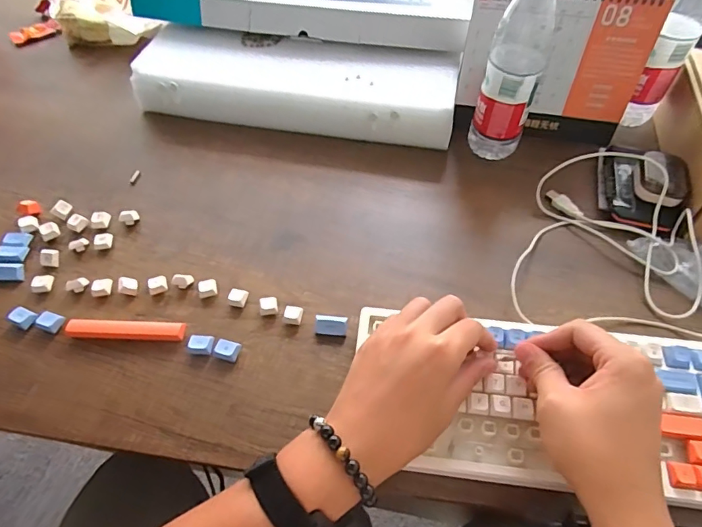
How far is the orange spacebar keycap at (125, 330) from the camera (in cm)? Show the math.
Edges: (64, 328), (185, 332)
True span ≈ 12.0 cm
Span in the image = √((185 − 64)² + (332 − 328)²) = 121 px
Focal length ≈ 470 px
Depth = focal length × true span / span in the image = 470 × 12.0 / 121 = 46.6 cm
